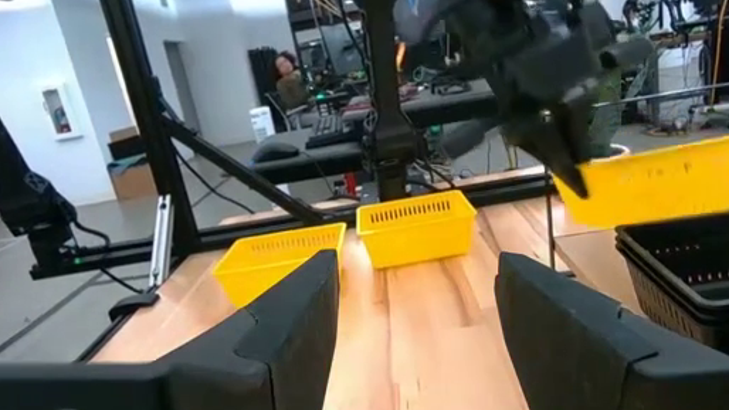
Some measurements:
[request] Does point column 541, row 78 fall at a range of less than 20 cm from the camera? Answer yes or no.
[reply] No.
[request] Which one is more distant from the lens: point column 284, row 210 or point column 12, row 334?
[reply] Point column 12, row 334 is further away.
[request] I'm trying to figure out how much farther back point column 488, row 107 is than point column 409, row 220. Any idea?
[reply] 39.5 cm.
[request] What's the camera depth reading for point column 56, row 294?
[reply] I'd say 294.5 cm.
[request] Tell me how far it is between point column 409, row 220 and point column 284, row 210.
[reply] Approximately 23.1 cm.
[request] Report the depth value at point column 16, row 73.
[reply] 443.8 cm, roughly.
